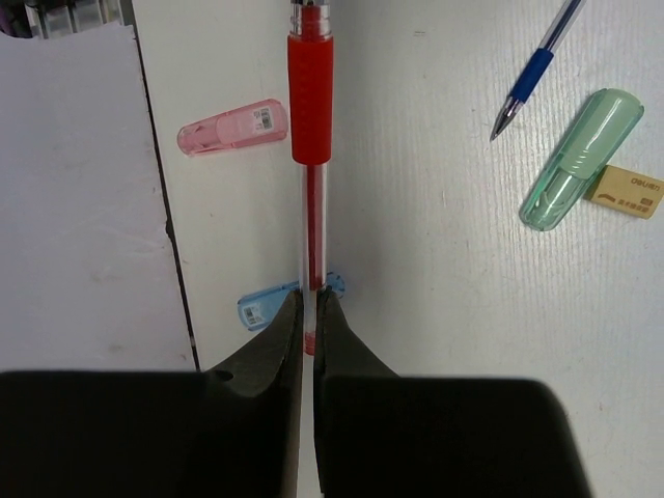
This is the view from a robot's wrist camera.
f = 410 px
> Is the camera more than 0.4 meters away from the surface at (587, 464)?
No.
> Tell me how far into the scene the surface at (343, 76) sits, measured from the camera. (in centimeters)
27 centimeters.
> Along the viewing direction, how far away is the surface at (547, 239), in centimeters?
25 centimeters.
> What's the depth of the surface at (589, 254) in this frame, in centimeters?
25 centimeters.
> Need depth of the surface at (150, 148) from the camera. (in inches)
12 inches.
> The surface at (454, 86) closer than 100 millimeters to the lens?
No.
